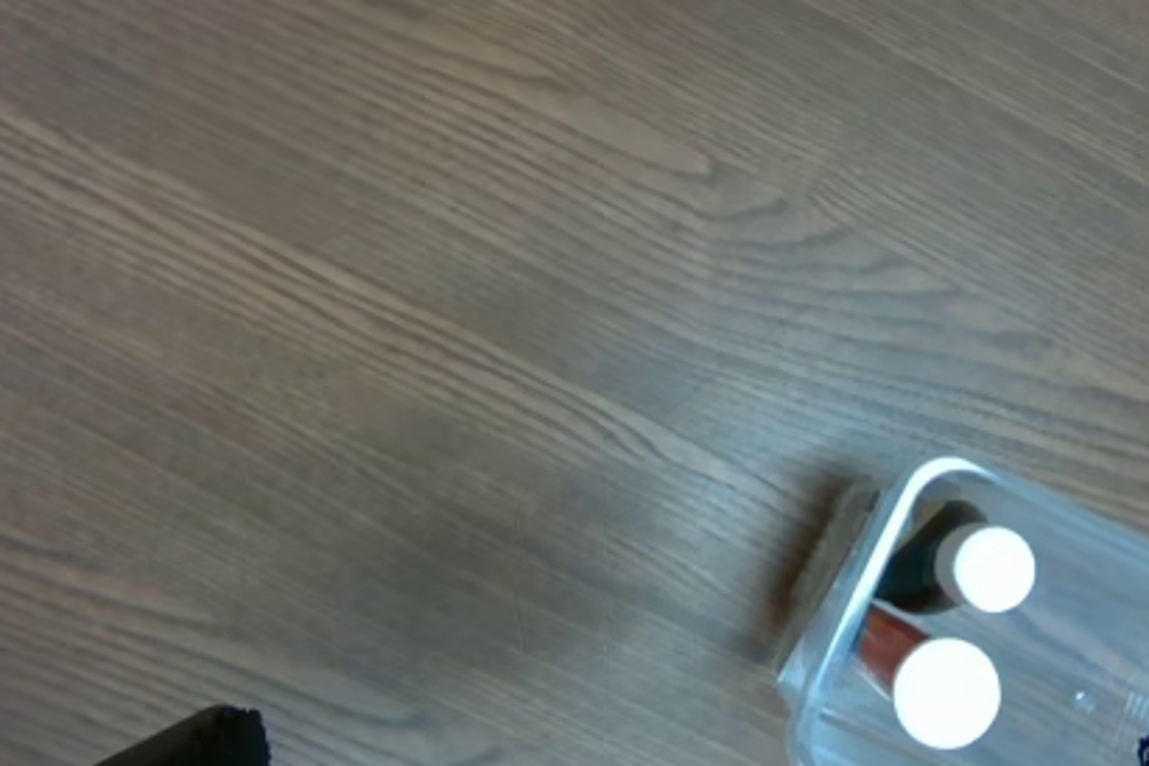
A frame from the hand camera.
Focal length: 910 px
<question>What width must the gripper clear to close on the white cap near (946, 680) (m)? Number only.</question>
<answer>0.034</answer>
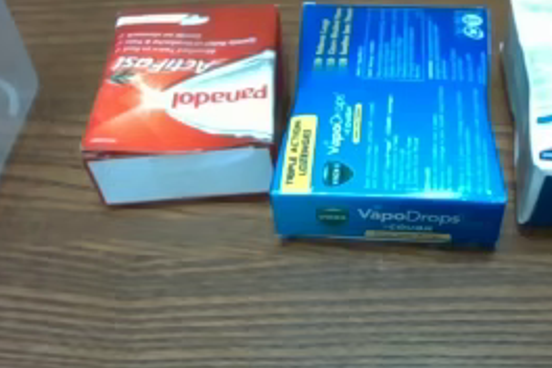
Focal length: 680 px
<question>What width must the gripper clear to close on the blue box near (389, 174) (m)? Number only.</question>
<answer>0.074</answer>
